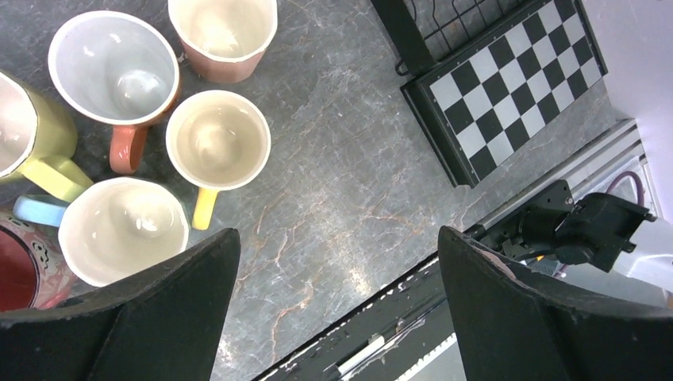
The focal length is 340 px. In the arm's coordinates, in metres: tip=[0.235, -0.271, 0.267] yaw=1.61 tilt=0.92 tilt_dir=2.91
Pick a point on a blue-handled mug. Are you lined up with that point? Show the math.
Blue-handled mug: at (38, 208)
Spot straight below the gripper: (263, 206)
Error right in the picture ≈ -0.168 m
Error up in the picture ≈ 0.008 m
Picture right, in the arm's axes = (cos(yaw), sin(yaw)) = (cos(1.61), sin(1.61)) = (-0.039, 0.999)
Picture up, in the arm's axes = (-sin(yaw), cos(yaw)) = (-0.999, -0.039)
Move = error right × picture right + error up × picture up = -0.168 × (-0.039, 0.999) + 0.008 × (-0.999, -0.039) = (-0.001, -0.168) m
New position = tip + move = (0.235, -0.271) + (-0.001, -0.168) = (0.234, -0.439) m
Distance to move = √((-0.001)² + (-0.168)²) = 0.168 m
Lined up (within 0.02 m)? 0.168 ≥ 0.02, so no
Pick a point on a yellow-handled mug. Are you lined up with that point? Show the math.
Yellow-handled mug: at (218, 134)
Spot straight below the gripper: (263, 206)
Error right in the picture ≈ -0.048 m
Error up in the picture ≈ 0.079 m
Picture right, in the arm's axes = (cos(yaw), sin(yaw)) = (cos(1.61), sin(1.61)) = (-0.039, 0.999)
Picture up, in the arm's axes = (-sin(yaw), cos(yaw)) = (-0.999, -0.039)
Move = error right × picture right + error up × picture up = -0.048 × (-0.039, 0.999) + 0.079 × (-0.999, -0.039) = (-0.077, -0.051) m
New position = tip + move = (0.235, -0.271) + (-0.077, -0.051) = (0.158, -0.322) m
Distance to move = √((-0.077)² + (-0.051)²) = 0.092 m
Lined up (within 0.02 m)? 0.092 ≥ 0.02, so no
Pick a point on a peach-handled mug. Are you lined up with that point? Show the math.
Peach-handled mug: at (113, 63)
Spot straight below the gripper: (263, 206)
Error right in the picture ≈ -0.136 m
Error up in the picture ≈ 0.132 m
Picture right, in the arm's axes = (cos(yaw), sin(yaw)) = (cos(1.61), sin(1.61)) = (-0.039, 0.999)
Picture up, in the arm's axes = (-sin(yaw), cos(yaw)) = (-0.999, -0.039)
Move = error right × picture right + error up × picture up = -0.136 × (-0.039, 0.999) + 0.132 × (-0.999, -0.039) = (-0.127, -0.141) m
New position = tip + move = (0.235, -0.271) + (-0.127, -0.141) = (0.108, -0.412) m
Distance to move = √((-0.127)² + (-0.141)²) = 0.190 m
Lined up (within 0.02 m)? 0.190 ≥ 0.02, so no
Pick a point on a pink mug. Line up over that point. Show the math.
Pink mug: at (38, 278)
Spot straight below the gripper: (263, 206)
Error right in the picture ≈ -0.162 m
Error up in the picture ≈ -0.039 m
Picture right, in the arm's axes = (cos(yaw), sin(yaw)) = (cos(1.61), sin(1.61)) = (-0.039, 0.999)
Picture up, in the arm's axes = (-sin(yaw), cos(yaw)) = (-0.999, -0.039)
Move = error right × picture right + error up × picture up = -0.162 × (-0.039, 0.999) + (-0.039) × (-0.999, -0.039) = (0.045, -0.160) m
New position = tip + move = (0.235, -0.271) + (0.045, -0.160) = (0.280, -0.431) m
Distance to move = √(0.045² + (-0.160)²) = 0.166 m
Lined up before the move (within 0.02 m)? 0.166 ≥ 0.02, so no
